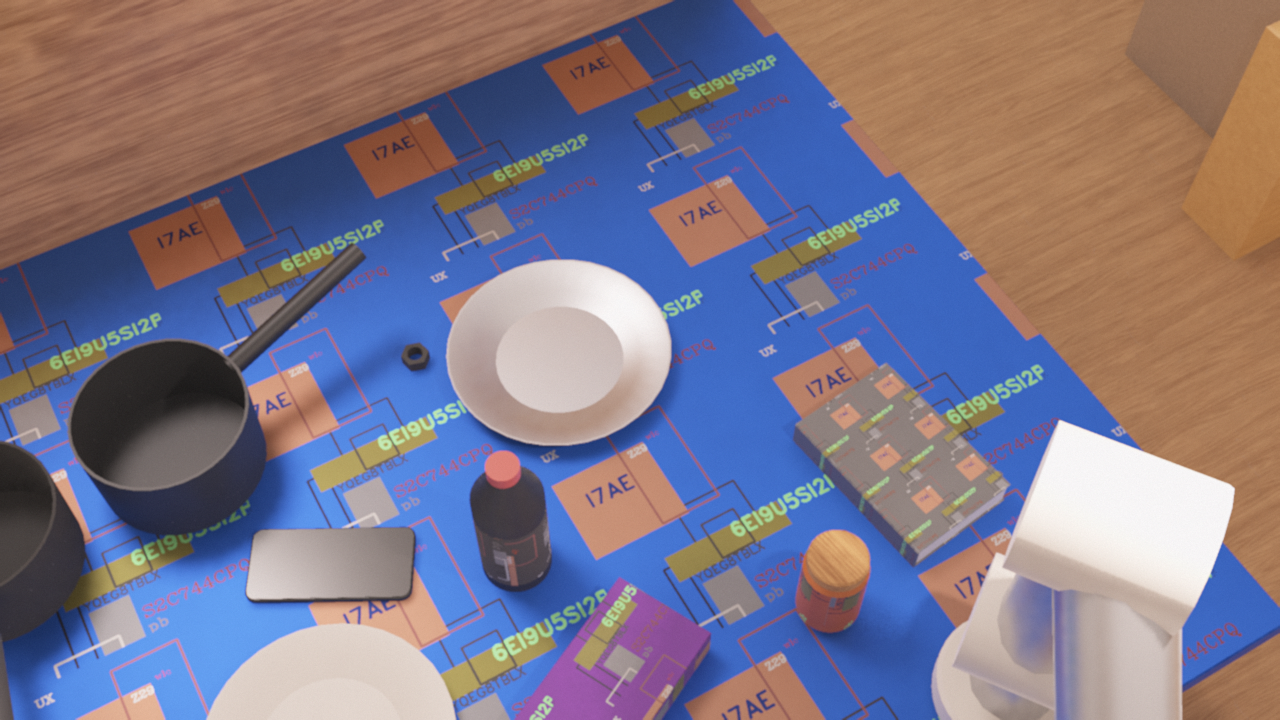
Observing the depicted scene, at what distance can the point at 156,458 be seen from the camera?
1.50m

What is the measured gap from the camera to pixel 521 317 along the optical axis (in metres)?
1.59

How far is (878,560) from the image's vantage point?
1.44 m

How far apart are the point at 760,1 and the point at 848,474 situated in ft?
5.11

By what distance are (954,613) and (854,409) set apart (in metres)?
0.22

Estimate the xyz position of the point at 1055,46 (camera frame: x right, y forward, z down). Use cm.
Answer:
(76.0, 273.1, -57.3)

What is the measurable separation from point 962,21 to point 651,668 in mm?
1792

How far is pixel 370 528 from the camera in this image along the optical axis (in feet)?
4.75

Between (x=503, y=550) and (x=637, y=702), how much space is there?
180 millimetres

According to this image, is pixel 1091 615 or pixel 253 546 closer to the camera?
pixel 1091 615

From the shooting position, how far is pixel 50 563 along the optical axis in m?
1.36

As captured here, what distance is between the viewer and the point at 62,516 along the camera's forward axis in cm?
138.0

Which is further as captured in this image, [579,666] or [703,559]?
[703,559]

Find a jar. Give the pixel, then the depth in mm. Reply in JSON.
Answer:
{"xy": [833, 581], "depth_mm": 1313}

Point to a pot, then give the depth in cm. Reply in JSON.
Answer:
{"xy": [183, 421], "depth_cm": 151.9}

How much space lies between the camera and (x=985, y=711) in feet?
4.32

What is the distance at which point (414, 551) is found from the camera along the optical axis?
1.44 meters

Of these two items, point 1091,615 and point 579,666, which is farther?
point 579,666

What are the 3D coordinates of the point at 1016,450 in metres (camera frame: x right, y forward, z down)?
(0.379, 1.504, 0.091)
